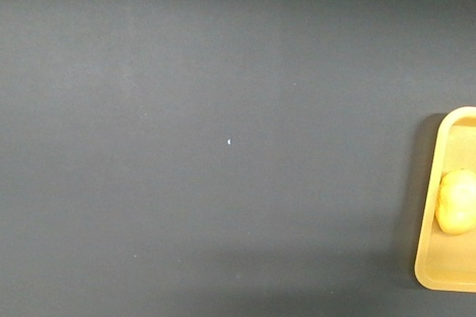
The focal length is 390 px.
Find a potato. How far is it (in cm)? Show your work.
Position in the image: (461, 202)
Endpoints: (456, 234), (466, 171)
Apparent size = sqrt((466 - 456)^2 + (234 - 171)^2) = 64 px
Actual size: about 8.8 cm
Distance from the camera = focal length * actual size / apparent size = 390 * 8.8 / 64 = 53.6 cm
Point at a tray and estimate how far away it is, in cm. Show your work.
Position in the image: (431, 263)
Endpoints: (464, 107), (464, 291)
Apparent size = 291 - 107 = 184 px
Actual size: about 26.5 cm
Distance from the camera = focal length * actual size / apparent size = 390 * 26.5 / 184 = 56.2 cm
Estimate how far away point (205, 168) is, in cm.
57.6
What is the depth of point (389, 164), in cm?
57.2
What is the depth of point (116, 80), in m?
0.56
